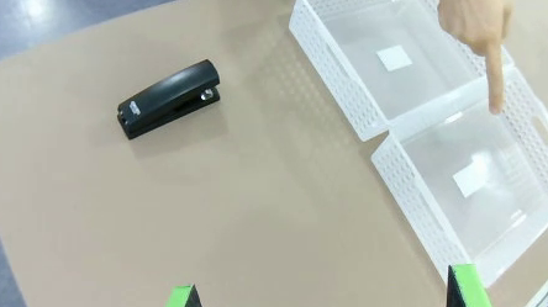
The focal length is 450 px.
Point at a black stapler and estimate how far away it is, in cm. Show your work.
Pixel: (189, 90)
Edge pixels: (119, 121), (218, 77)
Size in pixels = sqrt((218 - 119)**2 + (121 - 77)**2) = 108 px
True size ~ 11.7 cm
Distance from the camera = focal length * true size / size in pixels = 450 * 11.7 / 108 = 48.8 cm
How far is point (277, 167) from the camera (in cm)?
51.8
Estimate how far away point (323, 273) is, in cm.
48.3
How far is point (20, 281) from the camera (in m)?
0.386
